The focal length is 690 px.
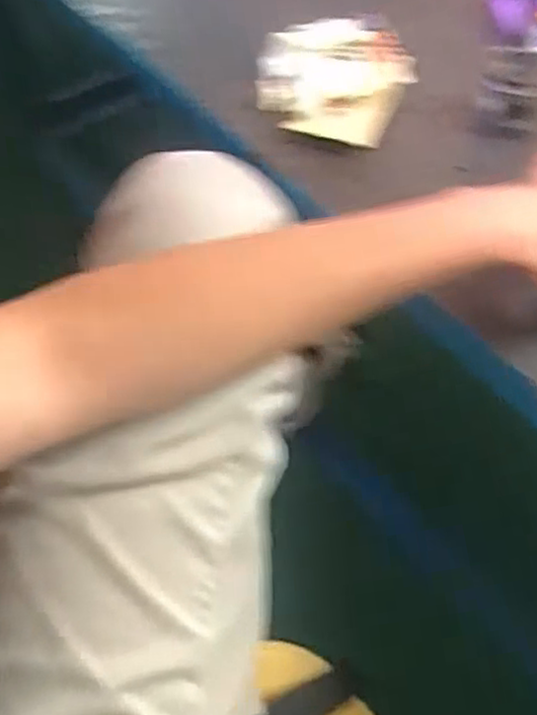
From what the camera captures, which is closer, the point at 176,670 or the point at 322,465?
the point at 176,670

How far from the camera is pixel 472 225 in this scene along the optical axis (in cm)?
37.9

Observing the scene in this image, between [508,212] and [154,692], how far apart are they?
33.6cm

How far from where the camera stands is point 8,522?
0.428 metres

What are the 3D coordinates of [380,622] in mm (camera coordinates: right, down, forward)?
(132, 301, 829)

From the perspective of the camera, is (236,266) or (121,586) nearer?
(236,266)

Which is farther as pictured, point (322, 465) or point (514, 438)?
point (322, 465)

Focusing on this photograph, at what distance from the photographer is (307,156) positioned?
0.570 m

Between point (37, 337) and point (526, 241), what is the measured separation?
0.266m

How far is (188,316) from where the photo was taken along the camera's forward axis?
14.06 inches

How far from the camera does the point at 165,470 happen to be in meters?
0.413

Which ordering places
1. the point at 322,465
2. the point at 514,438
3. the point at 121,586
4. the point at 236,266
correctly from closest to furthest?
the point at 236,266, the point at 121,586, the point at 514,438, the point at 322,465

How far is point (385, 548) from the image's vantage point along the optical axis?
830mm

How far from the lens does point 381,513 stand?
32.63 inches

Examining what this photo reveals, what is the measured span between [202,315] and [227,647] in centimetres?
21.3

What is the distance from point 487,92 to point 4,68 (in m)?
1.408

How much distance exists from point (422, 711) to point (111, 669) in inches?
20.02

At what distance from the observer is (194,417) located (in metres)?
0.408

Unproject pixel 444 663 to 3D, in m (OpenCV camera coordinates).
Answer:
(0.196, 0.333, 0.790)

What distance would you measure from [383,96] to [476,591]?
545 mm

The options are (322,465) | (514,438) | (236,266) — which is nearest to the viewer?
(236,266)

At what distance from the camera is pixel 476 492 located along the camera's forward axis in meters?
0.777

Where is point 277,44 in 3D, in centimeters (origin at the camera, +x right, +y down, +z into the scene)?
(0.7, -28.0, 59.6)
